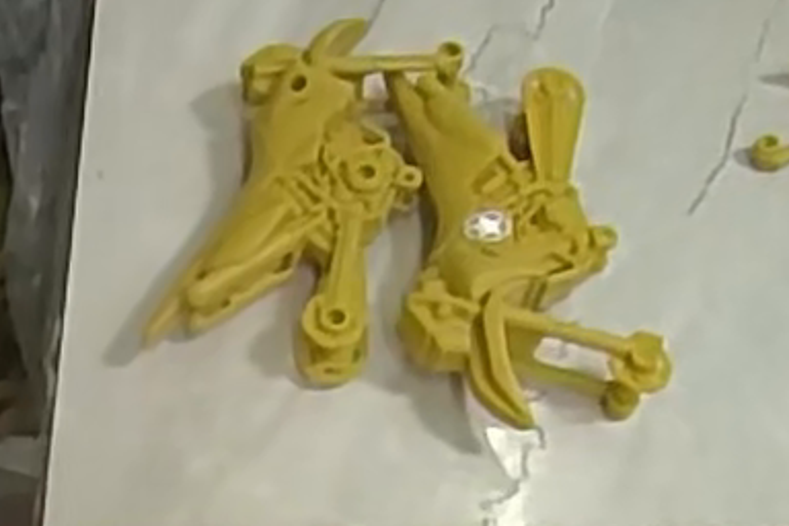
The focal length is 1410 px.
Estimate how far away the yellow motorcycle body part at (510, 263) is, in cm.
32.9
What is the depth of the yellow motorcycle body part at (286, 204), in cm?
34.0
